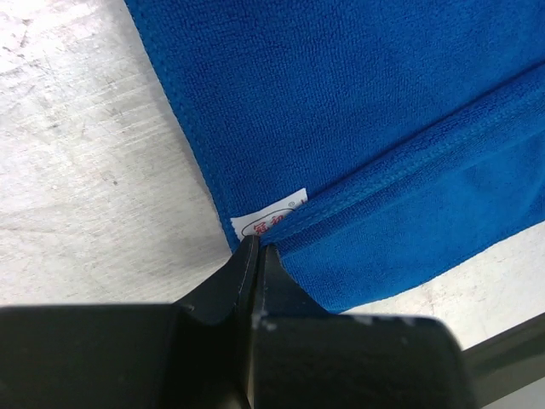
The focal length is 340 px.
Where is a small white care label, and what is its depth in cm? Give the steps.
Position in the image: (256, 223)
Endpoints: (235, 231), (306, 201)
Apparent size = √((306 − 235)² + (231 − 201)²) = 77 px
Physical size ≈ 3.3 cm
Depth = focal length × physical size ÷ apparent size = 340 × 3.3 ÷ 77 = 14.6 cm
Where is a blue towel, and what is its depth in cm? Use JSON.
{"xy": [398, 110], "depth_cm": 13.6}
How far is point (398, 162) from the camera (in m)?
0.142
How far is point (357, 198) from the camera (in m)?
0.146
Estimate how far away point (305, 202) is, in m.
0.145
